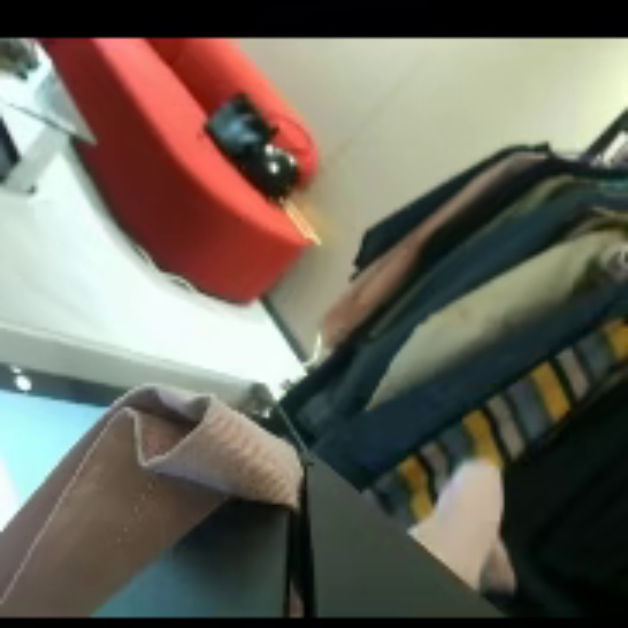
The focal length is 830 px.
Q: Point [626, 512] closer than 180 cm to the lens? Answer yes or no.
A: yes
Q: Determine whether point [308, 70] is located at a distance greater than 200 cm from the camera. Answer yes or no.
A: yes
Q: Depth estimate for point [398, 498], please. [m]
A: 1.258 m
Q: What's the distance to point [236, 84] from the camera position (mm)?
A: 2417 mm
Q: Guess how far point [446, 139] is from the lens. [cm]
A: 209.3 cm
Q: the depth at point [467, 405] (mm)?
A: 1230 mm
